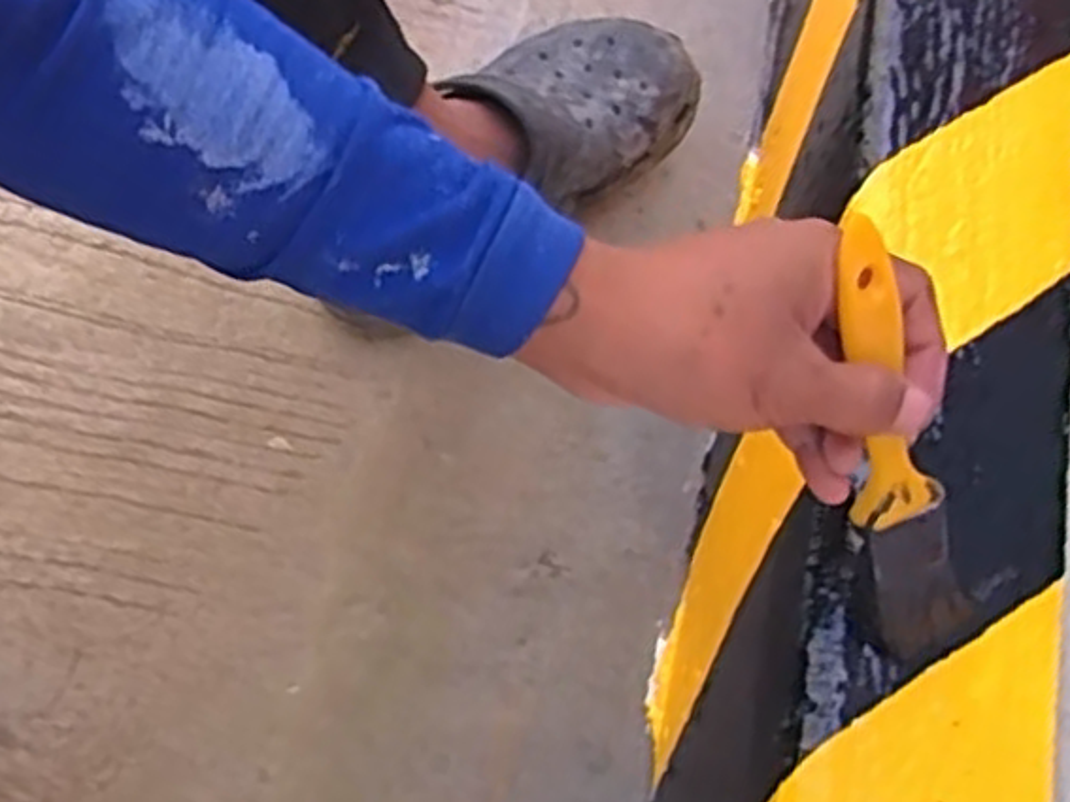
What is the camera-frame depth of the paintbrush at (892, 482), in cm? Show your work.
Edge pixels: (841, 220), (940, 652)
Actual size across the line of sight ≈ 16.2 cm
Apparent size = sqrt((940 - 841)^2 + (652 - 220)^2) = 443 px
Focal length ≈ 1140 px
Distance from the camera = focal length * actual size / apparent size = 1140 * 16.2 / 443 = 41.7 cm
